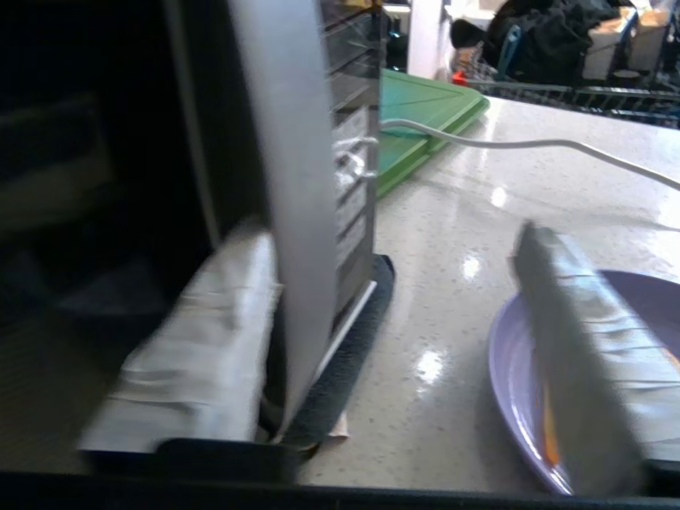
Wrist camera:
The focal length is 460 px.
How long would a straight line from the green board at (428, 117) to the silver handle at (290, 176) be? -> approximately 45.6 cm
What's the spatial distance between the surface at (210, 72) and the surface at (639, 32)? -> approximately 115.2 cm
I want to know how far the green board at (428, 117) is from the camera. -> approximately 52.3 cm
